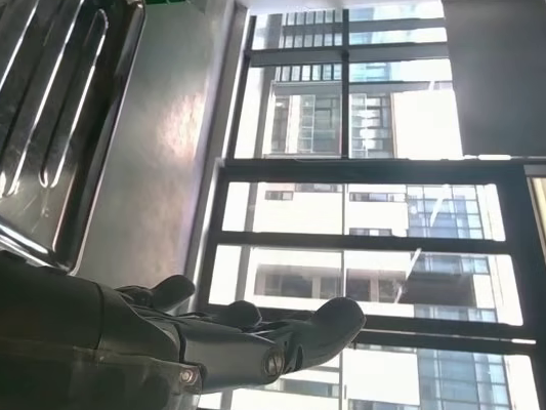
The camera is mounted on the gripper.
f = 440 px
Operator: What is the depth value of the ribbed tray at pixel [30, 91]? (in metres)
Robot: 0.323 metres, roughly.
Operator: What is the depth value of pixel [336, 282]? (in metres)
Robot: 2.950 metres, roughly.
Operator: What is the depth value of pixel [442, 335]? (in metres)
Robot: 2.715 metres, roughly.
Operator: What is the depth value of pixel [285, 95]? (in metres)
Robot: 3.786 metres, roughly.
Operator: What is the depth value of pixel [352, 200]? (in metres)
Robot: 3.173 metres, roughly.
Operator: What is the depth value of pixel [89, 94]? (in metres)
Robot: 0.399 metres, roughly.
